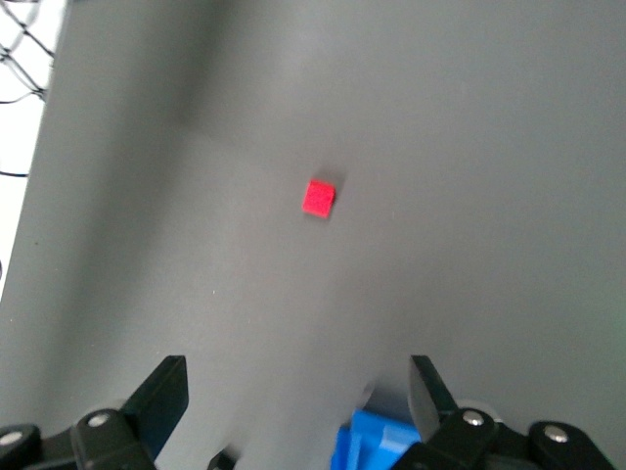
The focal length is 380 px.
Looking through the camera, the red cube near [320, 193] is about 21 inches away.
